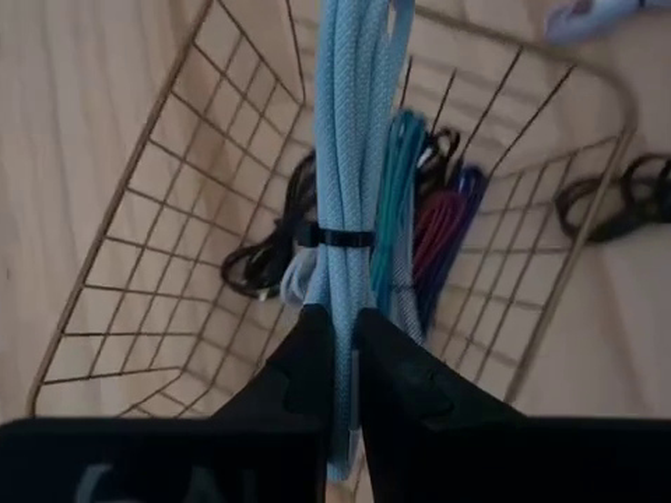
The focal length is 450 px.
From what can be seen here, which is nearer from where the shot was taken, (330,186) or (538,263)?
(330,186)

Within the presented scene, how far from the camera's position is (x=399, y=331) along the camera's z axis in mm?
92

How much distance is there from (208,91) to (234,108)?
0.03m

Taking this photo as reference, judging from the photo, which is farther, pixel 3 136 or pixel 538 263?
pixel 3 136

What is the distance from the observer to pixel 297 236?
336 mm

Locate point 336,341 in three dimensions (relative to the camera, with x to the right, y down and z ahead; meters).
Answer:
(0.000, 0.019, 0.096)

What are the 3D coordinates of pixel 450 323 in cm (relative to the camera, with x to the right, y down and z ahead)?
(8.3, 5.2, 33.2)

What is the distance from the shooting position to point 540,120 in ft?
1.12

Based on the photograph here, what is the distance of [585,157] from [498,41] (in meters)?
0.10

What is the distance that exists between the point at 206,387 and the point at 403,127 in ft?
0.79

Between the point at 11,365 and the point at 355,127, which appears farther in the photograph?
the point at 11,365

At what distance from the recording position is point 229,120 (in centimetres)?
36.3

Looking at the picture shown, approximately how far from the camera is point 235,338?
0.35 metres

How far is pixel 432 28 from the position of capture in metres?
0.35

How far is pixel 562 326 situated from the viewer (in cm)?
32.5

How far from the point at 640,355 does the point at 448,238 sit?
153 millimetres

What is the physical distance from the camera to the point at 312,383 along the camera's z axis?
0.225 feet

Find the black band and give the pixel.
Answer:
[341, 238]
